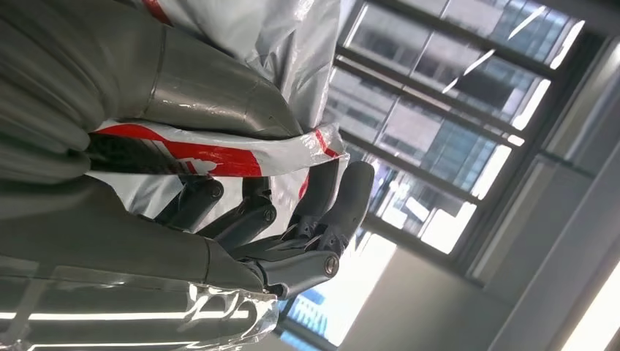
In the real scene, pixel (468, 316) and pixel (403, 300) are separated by 50 cm, point to point.
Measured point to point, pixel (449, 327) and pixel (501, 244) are 78 cm apart.
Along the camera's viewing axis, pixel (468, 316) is 247 cm out.
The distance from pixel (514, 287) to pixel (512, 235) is 40 cm.
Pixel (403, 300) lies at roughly 262 cm from the camera.
